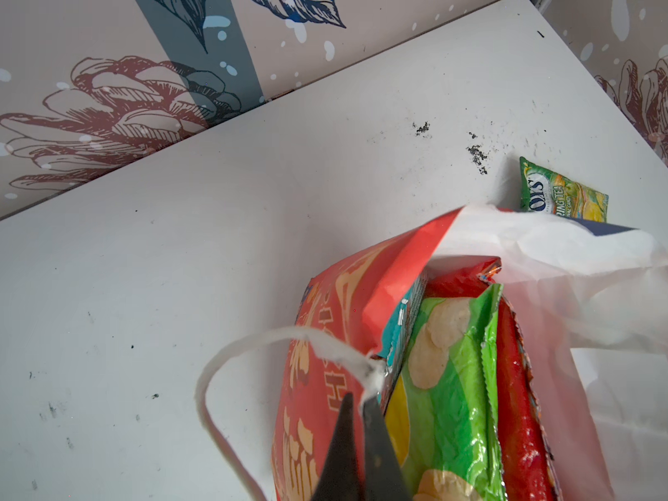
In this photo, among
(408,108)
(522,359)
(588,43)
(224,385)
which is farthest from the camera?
(588,43)

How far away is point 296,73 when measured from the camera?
16.39 inches

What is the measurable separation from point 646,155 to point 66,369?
84.5 cm

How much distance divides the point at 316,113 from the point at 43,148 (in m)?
0.314

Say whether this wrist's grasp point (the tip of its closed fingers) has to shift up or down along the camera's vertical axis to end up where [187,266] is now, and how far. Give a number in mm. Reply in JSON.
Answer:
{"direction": "up", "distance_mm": 31}

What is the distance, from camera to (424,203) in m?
0.386

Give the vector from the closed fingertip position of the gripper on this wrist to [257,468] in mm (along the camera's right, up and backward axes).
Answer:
(-87, -167, -217)

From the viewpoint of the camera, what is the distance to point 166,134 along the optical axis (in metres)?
0.396

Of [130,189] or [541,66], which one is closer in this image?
[130,189]

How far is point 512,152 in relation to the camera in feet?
1.343

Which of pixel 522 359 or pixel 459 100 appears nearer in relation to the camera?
pixel 522 359

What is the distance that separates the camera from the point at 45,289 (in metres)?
0.347

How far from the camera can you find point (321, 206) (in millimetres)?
380

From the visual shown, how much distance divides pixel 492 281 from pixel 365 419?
0.154 meters

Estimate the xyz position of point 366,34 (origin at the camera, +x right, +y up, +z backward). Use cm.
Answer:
(5.1, 30.9, -42.1)

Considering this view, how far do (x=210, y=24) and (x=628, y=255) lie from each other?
1.373 feet

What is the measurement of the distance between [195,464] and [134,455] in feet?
0.203

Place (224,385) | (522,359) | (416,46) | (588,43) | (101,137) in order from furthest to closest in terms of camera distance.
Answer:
(588,43) > (416,46) > (101,137) > (224,385) > (522,359)

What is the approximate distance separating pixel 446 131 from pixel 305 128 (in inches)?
8.32

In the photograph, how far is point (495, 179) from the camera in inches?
15.68

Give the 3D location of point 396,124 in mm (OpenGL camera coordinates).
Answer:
(95, 177, -413)

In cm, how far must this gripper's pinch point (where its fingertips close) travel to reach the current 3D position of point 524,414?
14.2

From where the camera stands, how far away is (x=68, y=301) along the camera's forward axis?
0.345 m

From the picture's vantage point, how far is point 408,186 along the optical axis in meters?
0.390

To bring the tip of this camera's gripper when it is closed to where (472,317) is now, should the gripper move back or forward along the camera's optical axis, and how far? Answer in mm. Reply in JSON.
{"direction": "forward", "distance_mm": 81}

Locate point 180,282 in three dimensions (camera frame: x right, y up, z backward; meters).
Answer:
(-0.180, -0.035, -0.353)

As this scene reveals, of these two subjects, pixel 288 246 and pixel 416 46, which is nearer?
pixel 288 246
